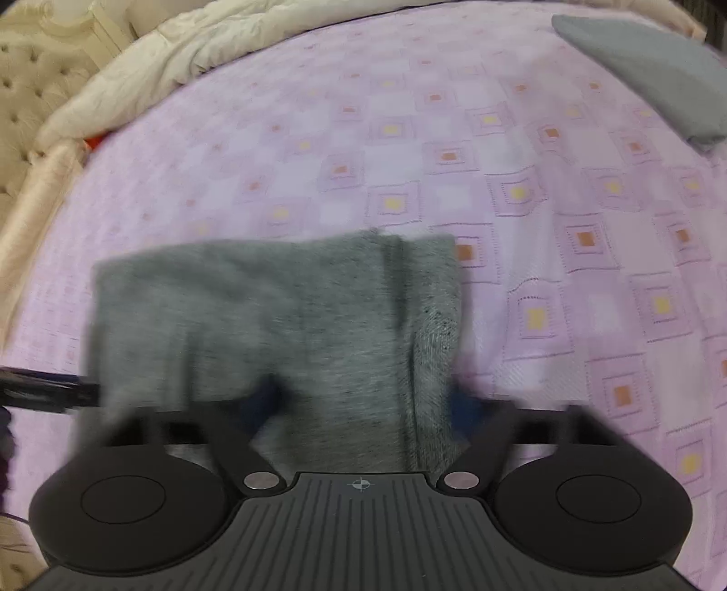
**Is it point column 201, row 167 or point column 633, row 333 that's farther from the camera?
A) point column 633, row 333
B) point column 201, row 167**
B

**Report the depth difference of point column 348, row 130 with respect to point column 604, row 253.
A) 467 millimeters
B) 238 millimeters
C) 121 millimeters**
C

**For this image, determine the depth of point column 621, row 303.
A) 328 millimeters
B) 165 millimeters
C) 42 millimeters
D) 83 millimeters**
B

